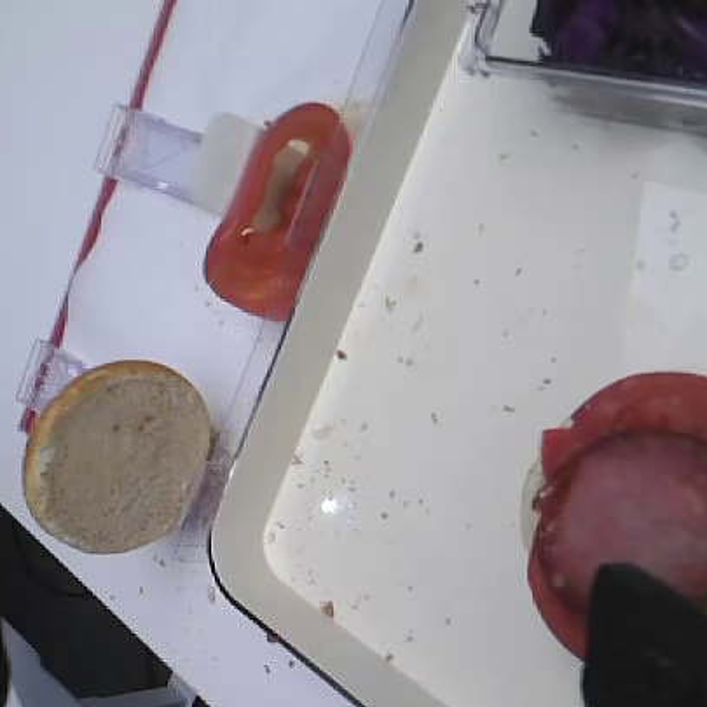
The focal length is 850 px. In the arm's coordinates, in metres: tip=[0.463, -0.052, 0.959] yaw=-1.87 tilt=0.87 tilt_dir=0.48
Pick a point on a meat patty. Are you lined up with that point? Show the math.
Meat patty: at (653, 501)
Where the gripper would land, going straight down: (683, 596)
Gap right in the picture ~ 0.004 m
Gap up in the picture ~ 0.026 m
Picture right, in the arm's axes = (cos(yaw), sin(yaw)) = (cos(-1.87), sin(-1.87)) = (-0.295, -0.956)
Picture up, in the arm's axes = (-sin(yaw), cos(yaw)) = (0.956, -0.295)
Move = gap right * picture right + gap up * picture up = 0.004 * (-0.295, -0.956) + 0.026 * (0.956, -0.295) = (0.024, -0.011) m
New position = tip + move = (0.463, -0.052) + (0.024, -0.011) = (0.487, -0.063) m
Length of the move = sqrt(0.024**2 + (-0.011)**2) = 0.026 m
Lined up (within 0.02 m)? 0.026 >= 0.02, so no
